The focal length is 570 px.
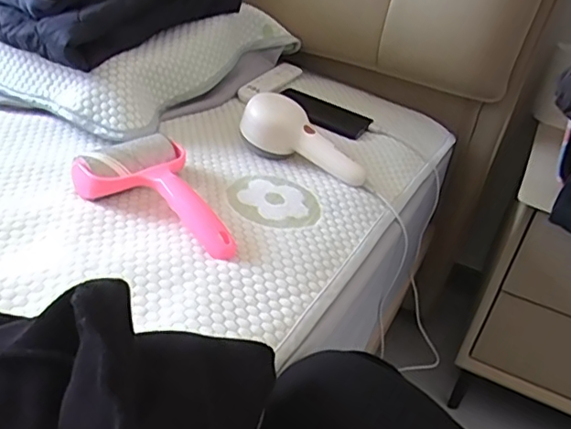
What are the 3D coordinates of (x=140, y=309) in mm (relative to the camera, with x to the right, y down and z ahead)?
(-120, 79, 471)

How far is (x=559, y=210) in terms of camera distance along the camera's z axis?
2.390 feet

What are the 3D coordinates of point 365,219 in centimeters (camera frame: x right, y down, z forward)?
(9.1, 0.6, 65.0)

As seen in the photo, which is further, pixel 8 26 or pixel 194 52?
pixel 194 52

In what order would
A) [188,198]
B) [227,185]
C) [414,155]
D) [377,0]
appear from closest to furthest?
[188,198], [227,185], [414,155], [377,0]

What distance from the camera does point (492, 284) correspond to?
0.92 meters

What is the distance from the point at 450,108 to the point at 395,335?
0.46 meters

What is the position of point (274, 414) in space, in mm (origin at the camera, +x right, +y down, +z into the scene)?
(-8, 139, 396)

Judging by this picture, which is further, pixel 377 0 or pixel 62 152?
pixel 377 0

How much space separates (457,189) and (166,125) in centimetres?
62.3

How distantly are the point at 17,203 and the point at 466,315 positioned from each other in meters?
1.05

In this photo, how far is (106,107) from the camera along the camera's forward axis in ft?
2.27

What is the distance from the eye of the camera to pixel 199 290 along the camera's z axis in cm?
49.5

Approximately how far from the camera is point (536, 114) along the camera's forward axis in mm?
1000

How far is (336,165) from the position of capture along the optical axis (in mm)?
692

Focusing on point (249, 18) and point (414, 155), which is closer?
point (414, 155)

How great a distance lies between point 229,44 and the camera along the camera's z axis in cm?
88.3

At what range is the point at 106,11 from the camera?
683mm

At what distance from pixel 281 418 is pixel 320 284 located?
17.3cm

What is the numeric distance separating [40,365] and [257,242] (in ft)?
1.01

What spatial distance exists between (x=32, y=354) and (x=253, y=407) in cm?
13.5

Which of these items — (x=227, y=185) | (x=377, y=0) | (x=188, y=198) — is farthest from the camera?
(x=377, y=0)

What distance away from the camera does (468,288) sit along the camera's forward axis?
4.284 feet
